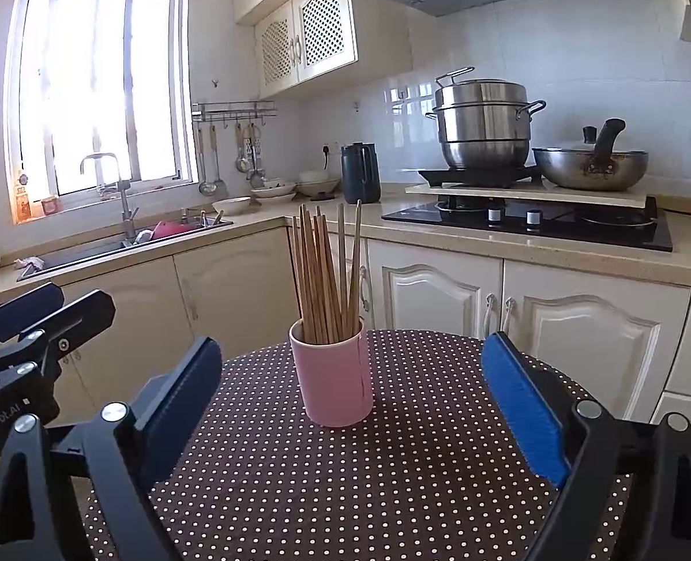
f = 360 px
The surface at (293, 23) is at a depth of 128.6 centimetres.
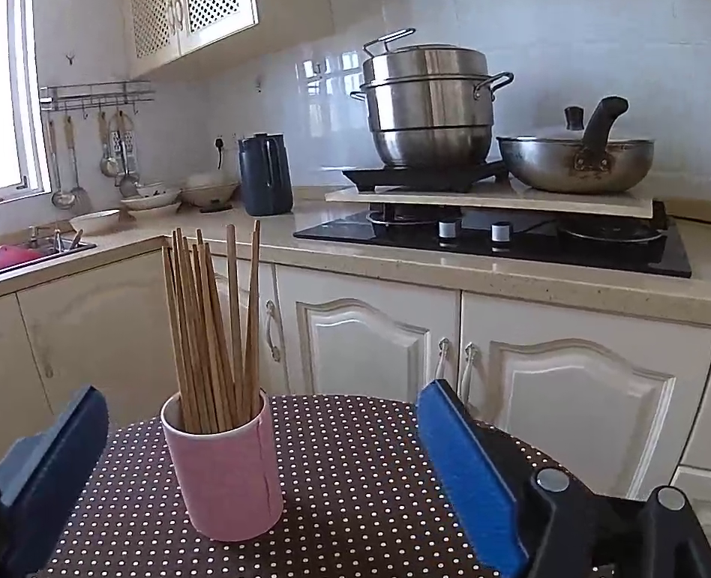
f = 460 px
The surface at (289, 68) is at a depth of 147.1 centimetres.
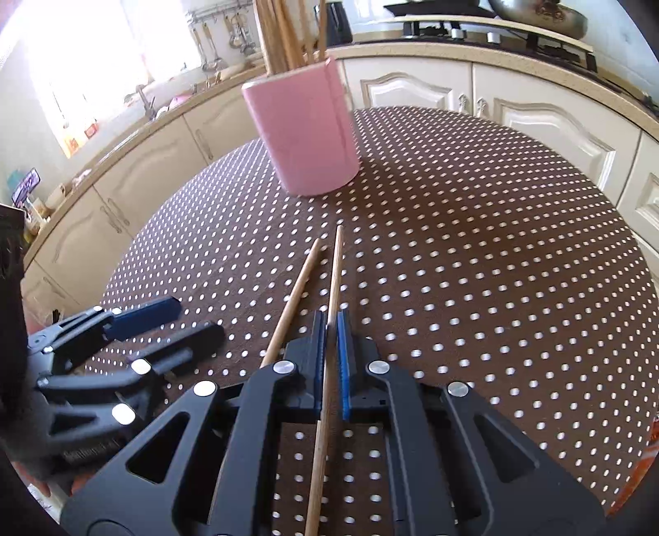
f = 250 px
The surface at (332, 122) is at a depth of 18.1 centimetres.
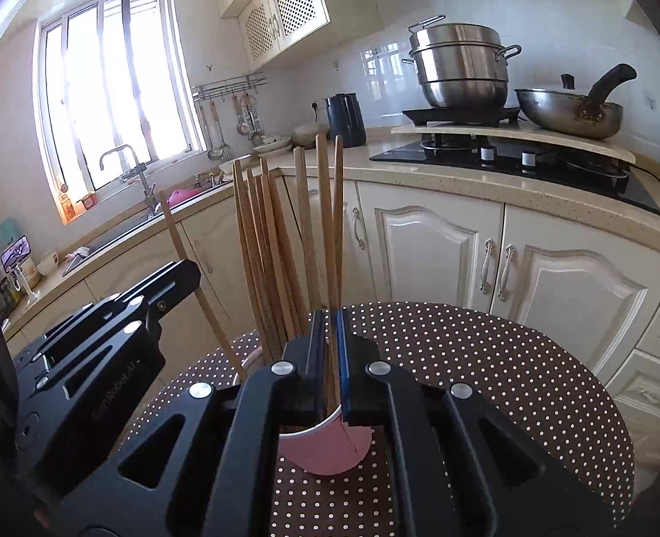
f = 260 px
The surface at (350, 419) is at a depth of 7.0 centimetres.
